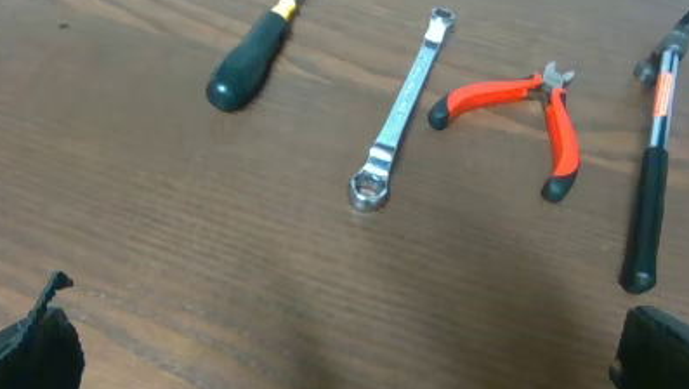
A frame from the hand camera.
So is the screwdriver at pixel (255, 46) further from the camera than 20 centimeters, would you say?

yes

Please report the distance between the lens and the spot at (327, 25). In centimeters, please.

approx. 35.4 centimeters

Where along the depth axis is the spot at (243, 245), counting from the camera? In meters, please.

approx. 0.252 meters

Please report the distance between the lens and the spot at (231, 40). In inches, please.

approx. 13.1 inches

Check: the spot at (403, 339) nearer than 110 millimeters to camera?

no

